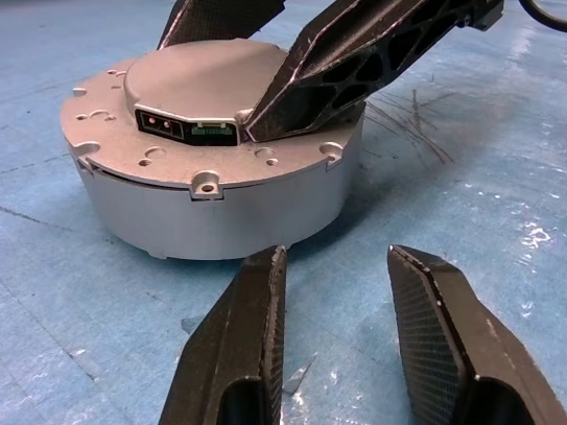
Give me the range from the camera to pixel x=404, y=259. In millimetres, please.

Somewhere near 89 millimetres.

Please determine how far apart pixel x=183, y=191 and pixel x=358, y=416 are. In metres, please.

Around 0.064 metres.

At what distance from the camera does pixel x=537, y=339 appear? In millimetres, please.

It's 101 millimetres away.

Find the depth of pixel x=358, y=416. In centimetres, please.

Roughly 8.7 centimetres from the viewpoint.

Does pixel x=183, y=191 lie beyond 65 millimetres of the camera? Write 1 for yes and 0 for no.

1

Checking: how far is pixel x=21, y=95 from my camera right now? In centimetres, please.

Roughly 22.3 centimetres.

